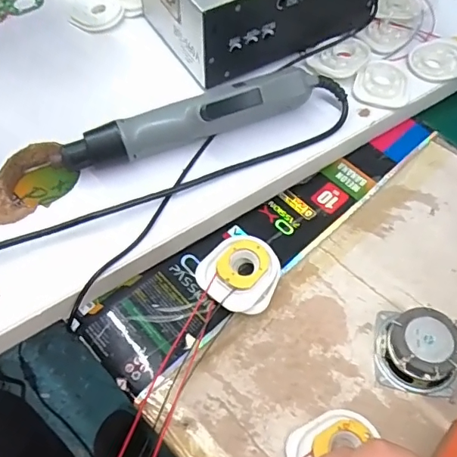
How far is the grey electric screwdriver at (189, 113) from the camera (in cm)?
37.7
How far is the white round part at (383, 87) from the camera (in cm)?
42.9
